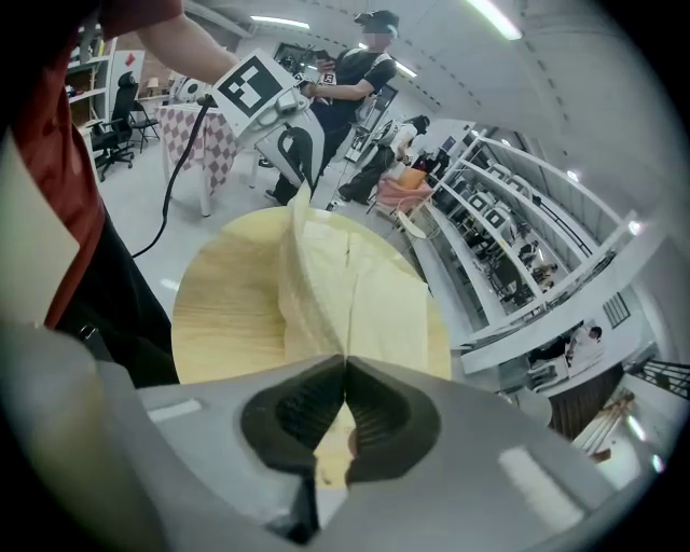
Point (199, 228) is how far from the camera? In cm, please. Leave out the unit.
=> 101.6
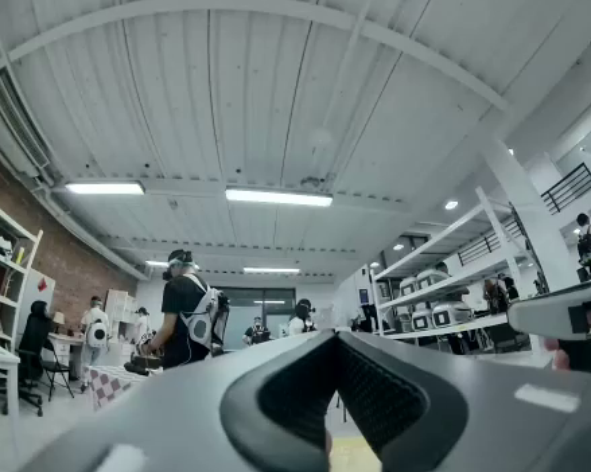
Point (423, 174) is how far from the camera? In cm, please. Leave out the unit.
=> 234.7
